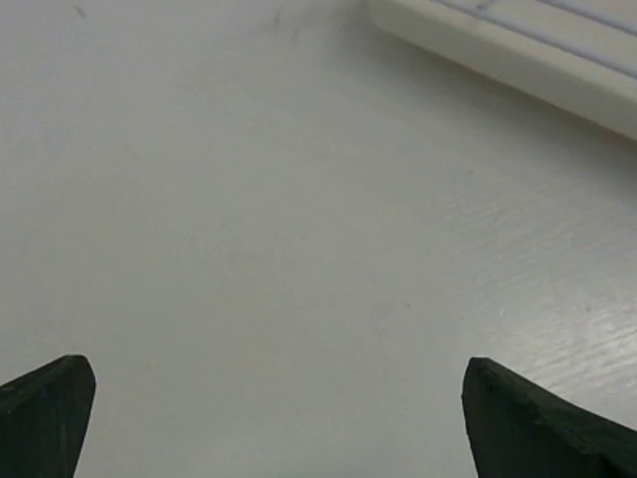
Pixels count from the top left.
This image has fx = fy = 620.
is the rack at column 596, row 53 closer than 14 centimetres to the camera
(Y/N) N.
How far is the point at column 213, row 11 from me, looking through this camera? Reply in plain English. It's roughly 39.5 centimetres from the lens.
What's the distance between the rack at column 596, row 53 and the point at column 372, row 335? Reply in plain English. 16.9 centimetres or so.
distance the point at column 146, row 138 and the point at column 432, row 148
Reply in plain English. roughly 16.7 centimetres
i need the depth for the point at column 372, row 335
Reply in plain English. Depth: 31.4 centimetres.
